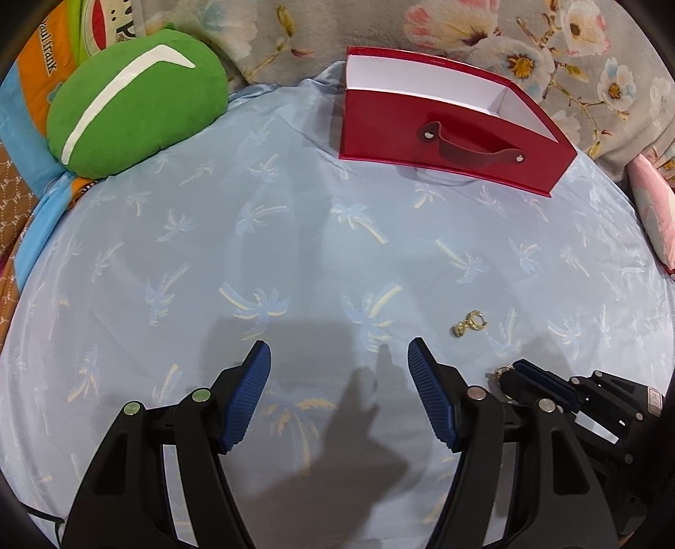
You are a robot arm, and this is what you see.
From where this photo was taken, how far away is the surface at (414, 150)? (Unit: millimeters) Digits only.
271

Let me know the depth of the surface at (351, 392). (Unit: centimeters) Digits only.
13.8

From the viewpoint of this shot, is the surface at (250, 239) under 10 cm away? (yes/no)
No

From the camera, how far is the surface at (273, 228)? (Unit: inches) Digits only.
8.3

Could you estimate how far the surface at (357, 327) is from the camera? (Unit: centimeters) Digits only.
16.3

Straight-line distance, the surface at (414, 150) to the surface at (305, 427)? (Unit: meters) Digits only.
0.293

